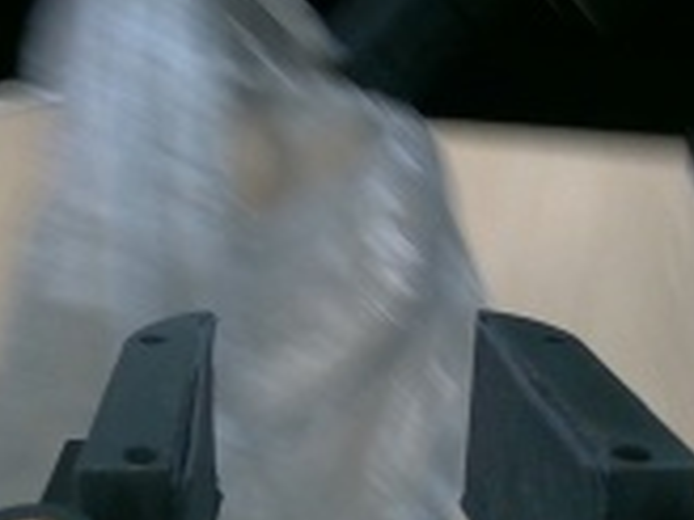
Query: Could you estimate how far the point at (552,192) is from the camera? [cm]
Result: 50.6
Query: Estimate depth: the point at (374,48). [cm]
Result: 28.4
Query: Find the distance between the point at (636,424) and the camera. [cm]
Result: 8.0
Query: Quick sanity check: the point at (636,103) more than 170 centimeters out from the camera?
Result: no
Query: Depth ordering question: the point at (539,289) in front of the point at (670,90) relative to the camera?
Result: yes
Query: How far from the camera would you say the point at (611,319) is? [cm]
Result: 42.2
